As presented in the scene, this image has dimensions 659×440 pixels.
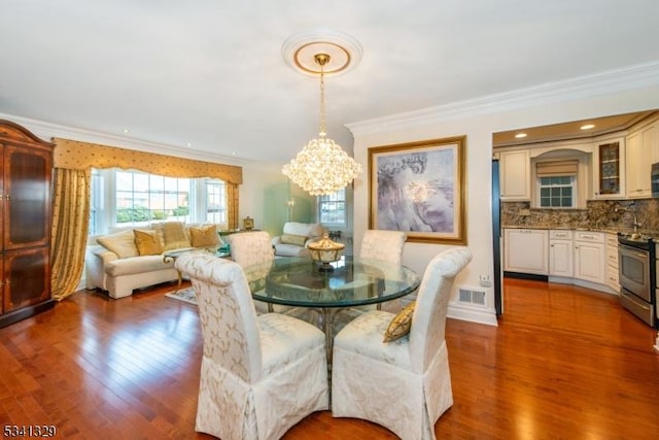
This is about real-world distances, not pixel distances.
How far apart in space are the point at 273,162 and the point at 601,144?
577 cm

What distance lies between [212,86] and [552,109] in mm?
3111

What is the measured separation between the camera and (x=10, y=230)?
300 cm

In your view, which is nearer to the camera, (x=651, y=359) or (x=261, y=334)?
(x=261, y=334)

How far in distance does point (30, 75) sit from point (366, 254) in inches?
128

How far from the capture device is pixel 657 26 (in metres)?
1.76

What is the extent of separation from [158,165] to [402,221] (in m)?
4.10

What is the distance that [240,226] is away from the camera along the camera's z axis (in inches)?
254

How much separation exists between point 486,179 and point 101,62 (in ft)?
11.4

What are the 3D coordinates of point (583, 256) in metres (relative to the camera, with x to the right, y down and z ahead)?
(3.62, 0.51, 4.17)

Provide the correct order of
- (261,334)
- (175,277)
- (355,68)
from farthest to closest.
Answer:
(175,277)
(355,68)
(261,334)

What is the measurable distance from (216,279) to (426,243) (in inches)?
103

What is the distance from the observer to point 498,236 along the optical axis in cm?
310

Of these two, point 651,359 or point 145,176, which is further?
point 145,176

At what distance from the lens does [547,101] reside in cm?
273

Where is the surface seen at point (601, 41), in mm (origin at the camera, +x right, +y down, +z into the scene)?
(1786, -1168, 1916)

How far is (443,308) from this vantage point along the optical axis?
1595 millimetres

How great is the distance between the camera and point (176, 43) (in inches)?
74.9

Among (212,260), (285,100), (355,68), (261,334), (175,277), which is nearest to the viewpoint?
(212,260)

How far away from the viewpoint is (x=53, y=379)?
205cm

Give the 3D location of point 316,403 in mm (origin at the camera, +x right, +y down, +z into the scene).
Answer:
(-75, 1074, 1713)

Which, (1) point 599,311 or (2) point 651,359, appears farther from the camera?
(1) point 599,311

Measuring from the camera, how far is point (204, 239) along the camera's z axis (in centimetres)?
523
